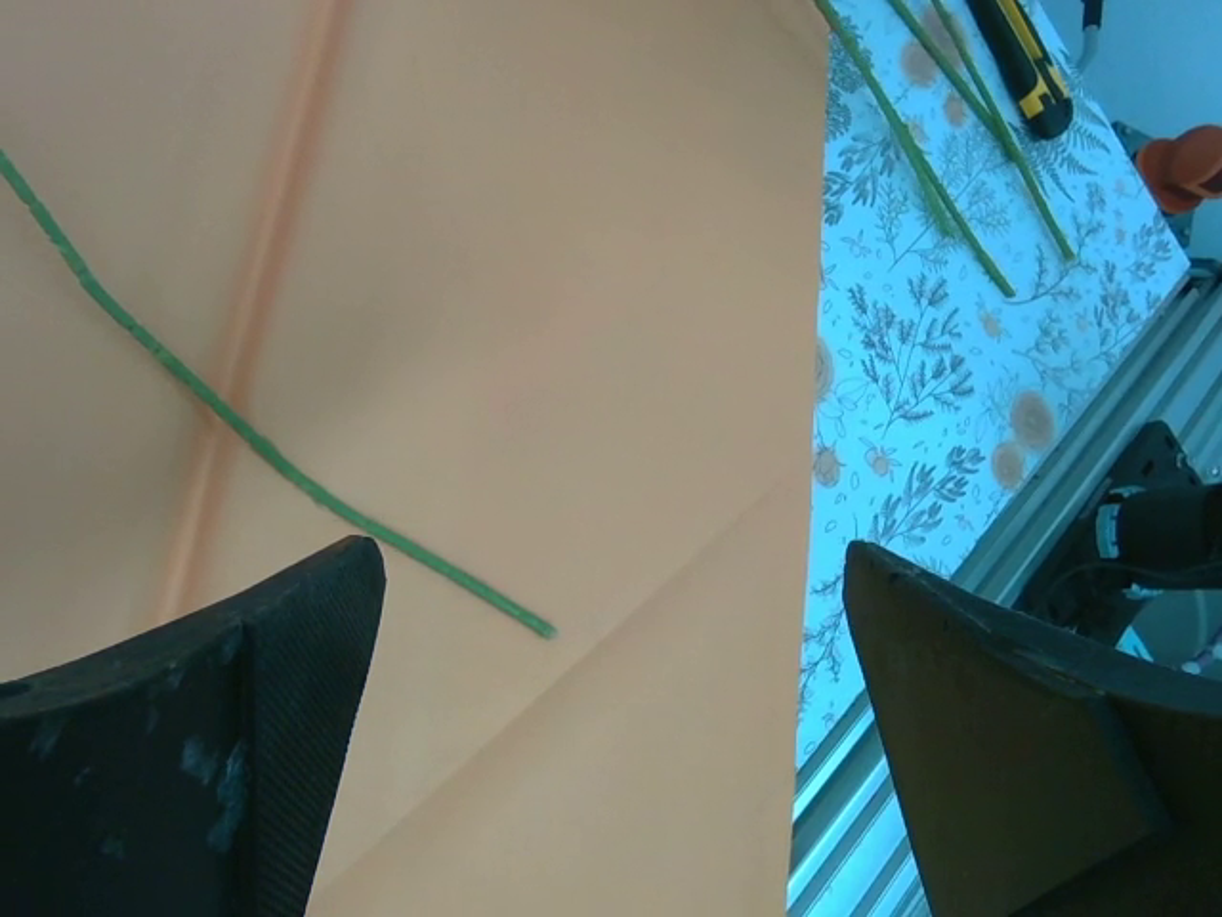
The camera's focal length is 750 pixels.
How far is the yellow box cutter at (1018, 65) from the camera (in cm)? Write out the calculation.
Physical size ≈ 3.5 cm
Edges: (1001, 74), (1048, 52)
Size in pixels = √((1048 − 1001)² + (74 − 52)²) = 52 px
Depth = focal length × physical size ÷ size in pixels = 750 × 3.5 ÷ 52 = 50.5 cm
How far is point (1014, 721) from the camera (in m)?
0.085
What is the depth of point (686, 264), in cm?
38.1
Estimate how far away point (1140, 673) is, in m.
0.080
